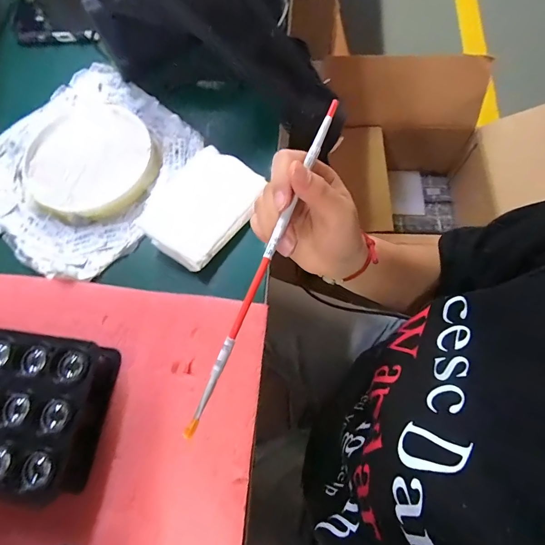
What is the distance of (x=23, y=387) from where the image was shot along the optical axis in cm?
24.2

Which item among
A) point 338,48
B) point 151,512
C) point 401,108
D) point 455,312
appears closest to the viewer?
point 151,512

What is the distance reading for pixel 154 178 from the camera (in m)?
0.341

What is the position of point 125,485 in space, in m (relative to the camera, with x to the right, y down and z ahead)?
(-0.102, 0.148, 0.248)

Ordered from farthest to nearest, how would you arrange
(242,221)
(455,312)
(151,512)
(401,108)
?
1. (401,108)
2. (242,221)
3. (455,312)
4. (151,512)

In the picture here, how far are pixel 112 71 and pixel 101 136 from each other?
89 millimetres

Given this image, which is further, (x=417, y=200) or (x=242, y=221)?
(x=417, y=200)

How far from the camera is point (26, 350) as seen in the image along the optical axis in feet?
0.825

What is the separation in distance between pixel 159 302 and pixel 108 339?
48 mm

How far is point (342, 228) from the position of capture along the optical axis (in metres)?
0.262

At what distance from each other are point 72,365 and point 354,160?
795mm

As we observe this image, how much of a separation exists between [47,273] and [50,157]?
12.2cm

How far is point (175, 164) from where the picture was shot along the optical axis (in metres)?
0.347

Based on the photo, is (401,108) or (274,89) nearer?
(274,89)

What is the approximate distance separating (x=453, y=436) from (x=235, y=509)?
0.151m

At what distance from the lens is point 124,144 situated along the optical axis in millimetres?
345

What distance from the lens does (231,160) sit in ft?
1.074

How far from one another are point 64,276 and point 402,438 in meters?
0.290

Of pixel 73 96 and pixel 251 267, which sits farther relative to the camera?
pixel 73 96

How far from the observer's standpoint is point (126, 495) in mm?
246

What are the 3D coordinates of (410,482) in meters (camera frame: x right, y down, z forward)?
(0.079, 0.119, 0.203)

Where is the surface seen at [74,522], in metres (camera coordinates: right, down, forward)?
(-0.133, 0.168, 0.240)

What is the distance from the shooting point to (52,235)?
0.326m
